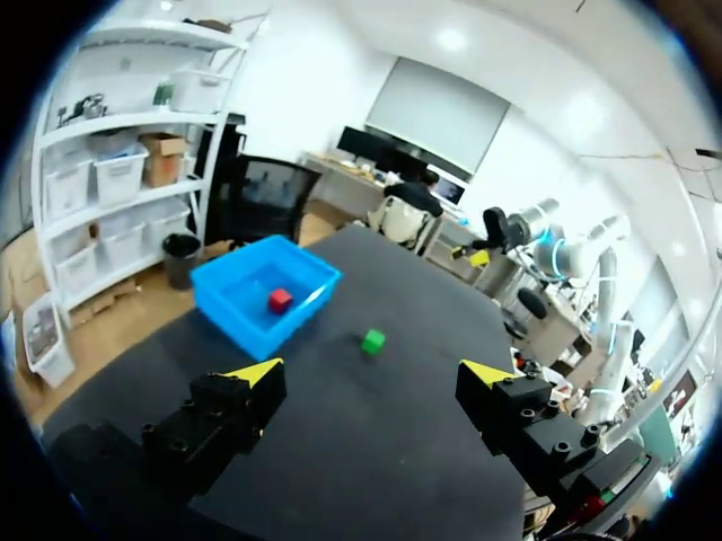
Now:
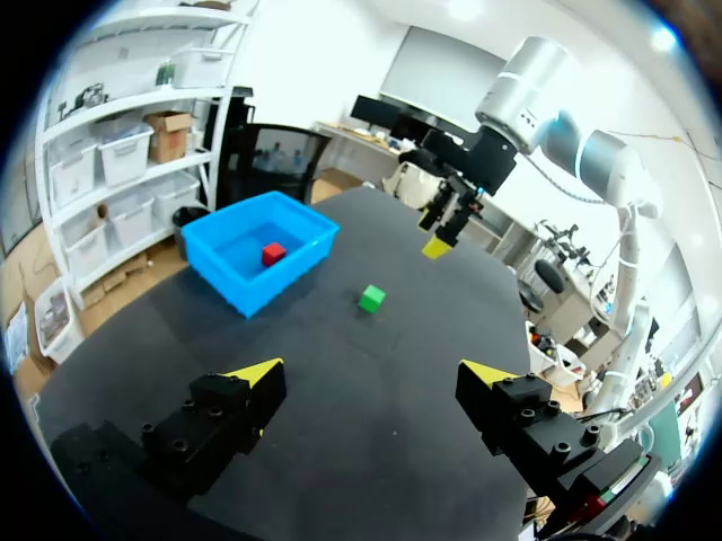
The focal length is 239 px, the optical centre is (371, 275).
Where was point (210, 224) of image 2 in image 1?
[217, 268]
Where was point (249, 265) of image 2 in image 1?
[256, 309]
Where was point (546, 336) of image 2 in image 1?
[531, 360]
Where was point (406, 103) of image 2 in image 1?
[391, 134]
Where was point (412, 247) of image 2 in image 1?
[404, 287]
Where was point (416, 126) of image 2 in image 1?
[401, 159]
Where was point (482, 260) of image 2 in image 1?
[468, 296]
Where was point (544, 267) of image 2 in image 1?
[527, 295]
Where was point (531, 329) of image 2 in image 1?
[516, 355]
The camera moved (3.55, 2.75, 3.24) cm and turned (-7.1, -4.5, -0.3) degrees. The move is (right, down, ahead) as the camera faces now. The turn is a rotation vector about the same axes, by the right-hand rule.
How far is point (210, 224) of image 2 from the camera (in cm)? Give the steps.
Match in image 1: (217, 268)
Lens distortion: too large to triangulate
Estimated depth ≈ 31.7 cm
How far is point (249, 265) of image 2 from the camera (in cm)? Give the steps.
Match in image 1: (256, 309)
Lens distortion: too large to triangulate
Estimated depth ≈ 36.5 cm
